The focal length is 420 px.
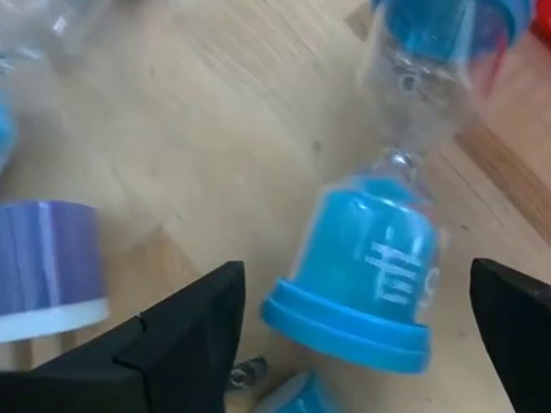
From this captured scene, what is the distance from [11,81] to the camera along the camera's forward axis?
15.4cm

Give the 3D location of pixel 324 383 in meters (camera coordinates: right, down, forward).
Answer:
(0.015, 0.054, 0.128)

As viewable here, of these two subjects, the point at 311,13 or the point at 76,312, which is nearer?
the point at 76,312

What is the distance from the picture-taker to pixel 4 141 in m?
0.13

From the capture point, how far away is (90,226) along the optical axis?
13.1 cm

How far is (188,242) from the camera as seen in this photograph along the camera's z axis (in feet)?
0.46

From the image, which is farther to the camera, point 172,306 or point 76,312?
point 76,312

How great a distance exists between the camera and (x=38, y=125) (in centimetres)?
15.1

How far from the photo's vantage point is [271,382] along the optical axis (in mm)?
130

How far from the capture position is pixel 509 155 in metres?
0.13

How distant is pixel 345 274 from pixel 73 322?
7.2cm

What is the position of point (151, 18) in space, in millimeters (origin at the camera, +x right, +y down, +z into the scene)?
(-41, -64, 150)

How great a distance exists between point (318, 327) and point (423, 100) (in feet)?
0.20

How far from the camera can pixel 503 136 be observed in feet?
0.42

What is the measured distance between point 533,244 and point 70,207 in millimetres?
137

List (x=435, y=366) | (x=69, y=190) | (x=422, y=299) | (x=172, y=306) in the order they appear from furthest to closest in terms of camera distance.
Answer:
(x=69, y=190)
(x=435, y=366)
(x=422, y=299)
(x=172, y=306)

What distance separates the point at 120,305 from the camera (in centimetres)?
14.0

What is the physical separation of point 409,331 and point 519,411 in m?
0.03

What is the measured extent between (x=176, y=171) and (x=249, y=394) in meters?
0.07

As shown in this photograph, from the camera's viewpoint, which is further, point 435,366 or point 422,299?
point 435,366

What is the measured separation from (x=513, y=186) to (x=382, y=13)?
6.7 cm

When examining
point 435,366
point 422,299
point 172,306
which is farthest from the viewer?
point 435,366

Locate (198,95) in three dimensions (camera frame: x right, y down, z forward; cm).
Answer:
(-2.5, -3.6, 14.4)
